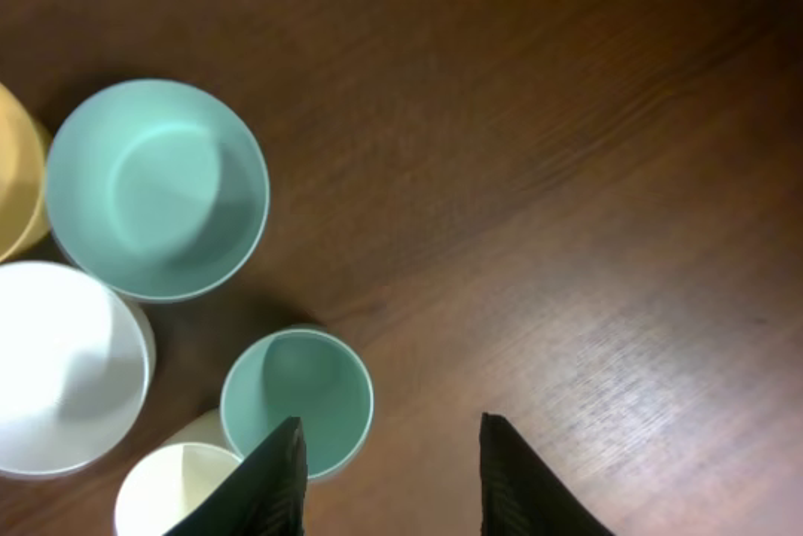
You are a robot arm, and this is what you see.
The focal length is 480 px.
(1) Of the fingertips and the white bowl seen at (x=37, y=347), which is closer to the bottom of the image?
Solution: the fingertips
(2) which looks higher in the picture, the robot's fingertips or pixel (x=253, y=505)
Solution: the robot's fingertips
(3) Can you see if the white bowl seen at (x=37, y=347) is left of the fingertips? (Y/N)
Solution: Y
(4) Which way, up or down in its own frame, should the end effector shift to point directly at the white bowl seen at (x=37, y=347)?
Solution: down
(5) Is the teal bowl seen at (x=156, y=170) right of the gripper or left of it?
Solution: left
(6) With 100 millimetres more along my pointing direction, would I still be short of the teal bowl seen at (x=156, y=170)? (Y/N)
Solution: Y
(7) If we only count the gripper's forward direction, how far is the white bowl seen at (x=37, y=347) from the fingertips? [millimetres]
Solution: 178
